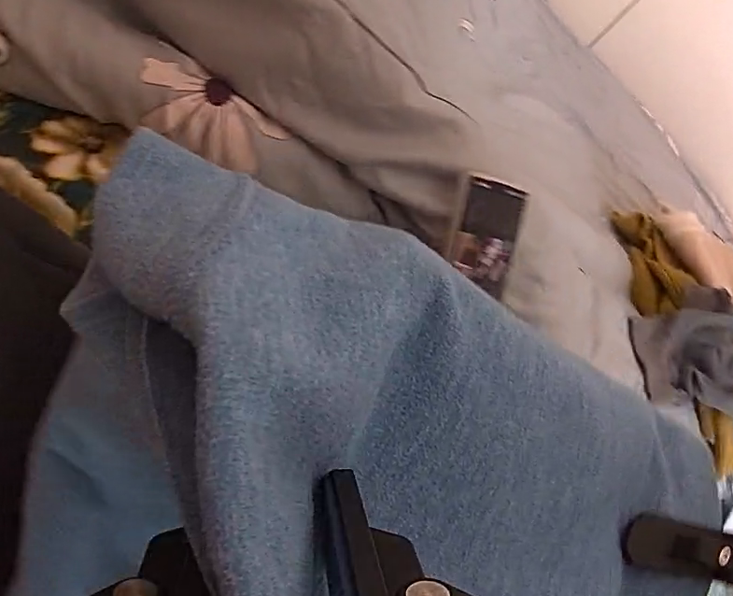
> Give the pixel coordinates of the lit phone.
(491,234)
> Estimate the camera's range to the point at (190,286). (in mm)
approximately 105 millimeters
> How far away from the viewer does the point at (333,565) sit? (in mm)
approximately 90 millimeters
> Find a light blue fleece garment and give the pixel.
(357,347)
